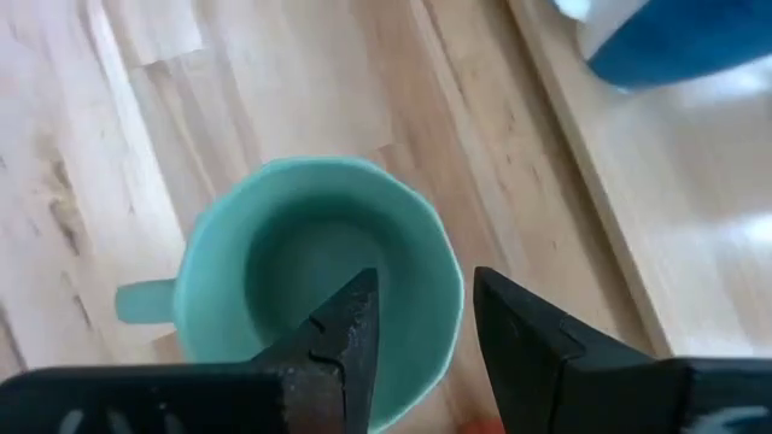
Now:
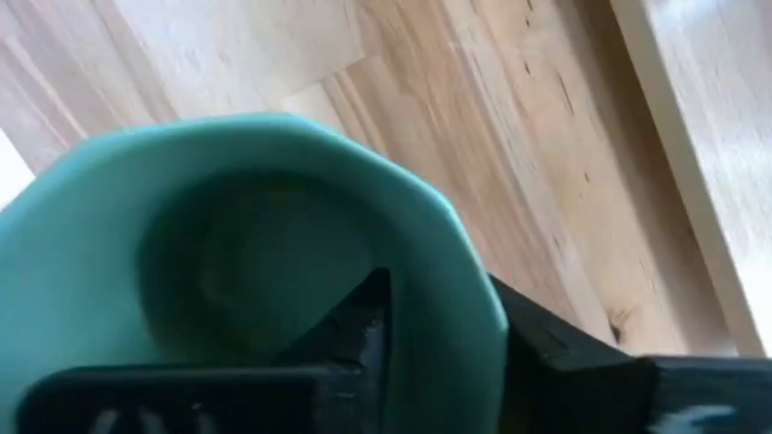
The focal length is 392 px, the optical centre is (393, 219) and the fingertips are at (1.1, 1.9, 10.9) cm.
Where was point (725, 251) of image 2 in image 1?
[649, 303]
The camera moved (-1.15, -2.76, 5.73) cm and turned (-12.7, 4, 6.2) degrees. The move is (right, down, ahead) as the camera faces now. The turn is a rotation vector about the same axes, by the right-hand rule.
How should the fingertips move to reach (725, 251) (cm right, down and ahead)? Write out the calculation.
In image 1: (649, 303)
Lens distortion: small
With the camera's turn undone = (649, 303) rotated by (12.7, -4, -6.2) degrees = (611, 188)
Parallax in x = 611 - 725 = -114 px
Pixels from centre = 611 - 393 = 218 px
Depth = (focal length × move right - pixels from centre × move ahead) / parallax = (392 × (-1.15) - 218 × 5.73) / (-114) = (-450.8 - 1249.14) / (-114) = -1699.94 / (-114) = 14.9 cm
Right of the camera ≈ 12.8 cm
Down from the camera ≈ 1.2 cm
Offset = (right, down, depth) - fingertips = (12.8, 1.2, 14.9) - (1.1, 1.9, 10.9) = (11.7, -0.7, 4.0) cm
Between the fingers? no
